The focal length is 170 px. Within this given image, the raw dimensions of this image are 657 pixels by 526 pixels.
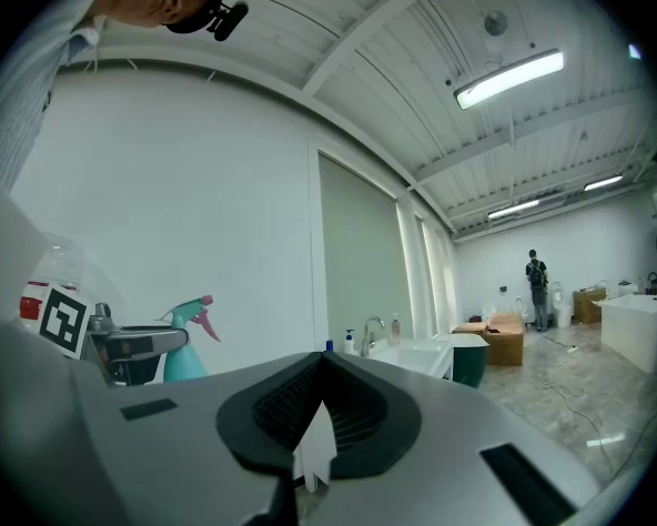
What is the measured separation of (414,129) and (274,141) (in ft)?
5.460

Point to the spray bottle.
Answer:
[188,350]

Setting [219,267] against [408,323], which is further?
[408,323]

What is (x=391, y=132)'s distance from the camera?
164.5 centimetres

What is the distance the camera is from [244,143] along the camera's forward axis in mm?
825

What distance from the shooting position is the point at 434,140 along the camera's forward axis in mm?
1670

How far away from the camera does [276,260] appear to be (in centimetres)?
80.8

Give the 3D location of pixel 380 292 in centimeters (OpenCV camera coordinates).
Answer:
(51.7, 29.2, 162.4)

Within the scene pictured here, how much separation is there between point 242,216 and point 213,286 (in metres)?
0.355

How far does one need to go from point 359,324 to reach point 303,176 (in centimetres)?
119.8

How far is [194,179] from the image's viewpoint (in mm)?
620

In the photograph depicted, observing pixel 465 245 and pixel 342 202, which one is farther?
pixel 465 245

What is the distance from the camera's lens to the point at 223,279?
63.1cm

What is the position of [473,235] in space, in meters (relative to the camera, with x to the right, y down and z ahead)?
(3.950, -0.774, 3.758)

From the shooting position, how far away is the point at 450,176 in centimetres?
231.3

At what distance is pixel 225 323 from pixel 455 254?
5.356 meters

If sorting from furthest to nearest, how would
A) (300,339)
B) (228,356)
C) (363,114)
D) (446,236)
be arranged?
(446,236) → (363,114) → (300,339) → (228,356)

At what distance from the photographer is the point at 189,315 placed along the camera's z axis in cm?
20.3
